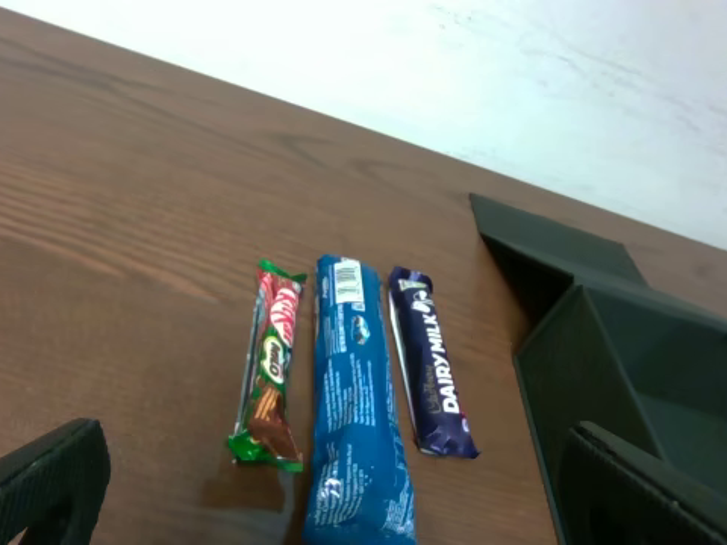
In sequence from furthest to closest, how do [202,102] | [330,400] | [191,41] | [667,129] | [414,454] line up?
[667,129]
[191,41]
[202,102]
[414,454]
[330,400]

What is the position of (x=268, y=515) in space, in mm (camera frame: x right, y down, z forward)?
(-45, 115, 228)

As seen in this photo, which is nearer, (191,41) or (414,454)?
(414,454)

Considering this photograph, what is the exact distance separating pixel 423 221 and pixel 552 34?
0.267 metres

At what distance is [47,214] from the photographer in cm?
31.6

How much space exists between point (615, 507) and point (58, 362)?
0.845 ft

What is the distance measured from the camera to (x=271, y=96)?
0.589 m

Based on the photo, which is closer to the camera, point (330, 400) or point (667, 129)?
point (330, 400)

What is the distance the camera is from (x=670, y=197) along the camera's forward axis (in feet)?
2.203

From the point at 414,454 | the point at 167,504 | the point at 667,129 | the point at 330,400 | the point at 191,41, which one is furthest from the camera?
the point at 667,129

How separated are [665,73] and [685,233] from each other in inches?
9.41

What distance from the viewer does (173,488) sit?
0.221 meters

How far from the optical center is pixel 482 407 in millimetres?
329

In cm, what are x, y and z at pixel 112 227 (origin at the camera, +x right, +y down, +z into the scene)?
(-17.4, -3.1, 32.9)

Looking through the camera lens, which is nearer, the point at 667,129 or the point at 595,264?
the point at 595,264

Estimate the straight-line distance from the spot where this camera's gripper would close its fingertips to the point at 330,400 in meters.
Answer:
0.157

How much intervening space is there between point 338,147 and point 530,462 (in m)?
0.366

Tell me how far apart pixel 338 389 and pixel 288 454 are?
40 millimetres

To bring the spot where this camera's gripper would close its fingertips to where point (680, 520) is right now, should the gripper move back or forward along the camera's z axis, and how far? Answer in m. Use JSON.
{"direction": "back", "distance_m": 0.029}

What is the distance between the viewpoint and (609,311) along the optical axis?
0.348m

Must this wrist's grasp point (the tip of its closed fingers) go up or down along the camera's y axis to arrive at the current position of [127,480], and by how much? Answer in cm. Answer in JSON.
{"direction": "down", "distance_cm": 6.1}

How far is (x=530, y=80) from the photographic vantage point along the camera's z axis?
580 mm

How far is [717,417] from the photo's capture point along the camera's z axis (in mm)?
404

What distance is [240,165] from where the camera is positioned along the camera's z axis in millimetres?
444

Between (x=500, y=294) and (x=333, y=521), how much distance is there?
0.274 m

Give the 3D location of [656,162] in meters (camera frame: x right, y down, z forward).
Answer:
(0.367, -0.138, 0.641)

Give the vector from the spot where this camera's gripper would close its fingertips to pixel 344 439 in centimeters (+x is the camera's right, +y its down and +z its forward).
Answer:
(-0.2, 4.4, 13.3)
